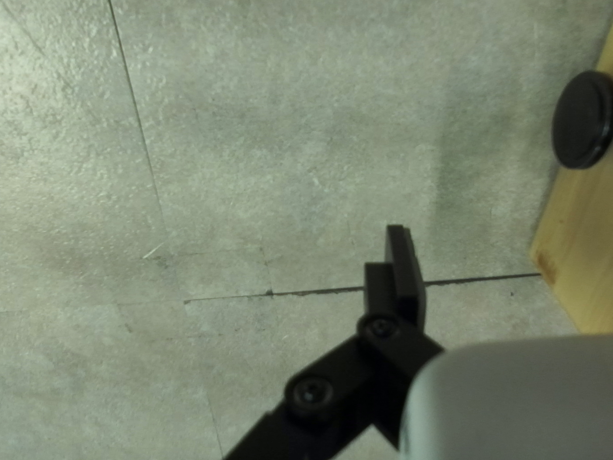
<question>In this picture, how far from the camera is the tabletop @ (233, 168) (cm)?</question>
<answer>18.9 cm</answer>
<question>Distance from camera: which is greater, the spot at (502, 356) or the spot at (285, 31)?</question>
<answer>the spot at (285, 31)</answer>
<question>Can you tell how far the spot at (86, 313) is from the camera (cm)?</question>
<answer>22.5 cm</answer>
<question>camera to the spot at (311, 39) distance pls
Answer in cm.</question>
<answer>16.4 cm</answer>
